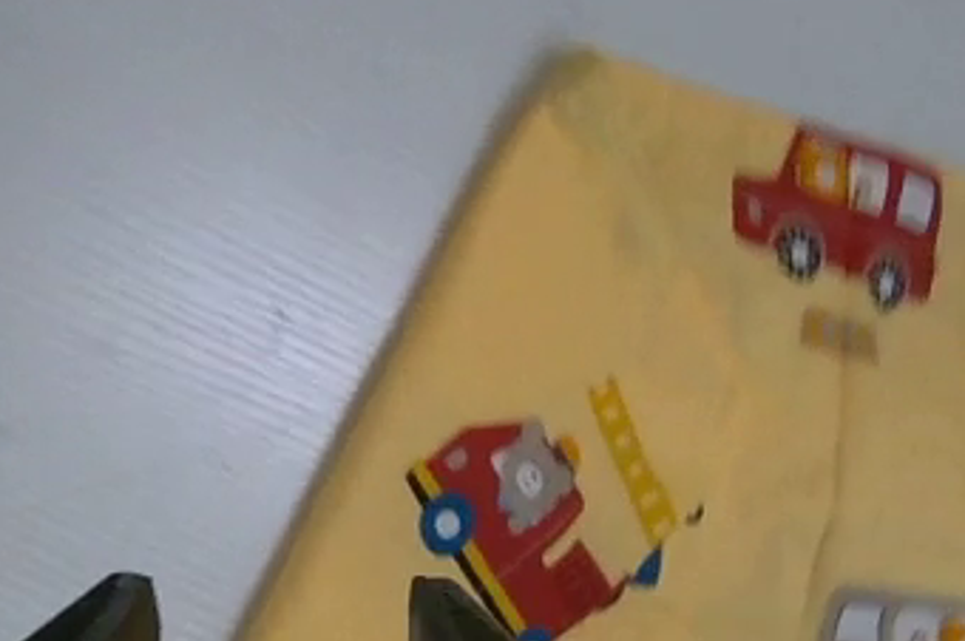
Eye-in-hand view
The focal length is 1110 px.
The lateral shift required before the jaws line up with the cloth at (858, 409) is 201 millimetres to the right.
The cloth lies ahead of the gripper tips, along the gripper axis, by 188 millimetres.
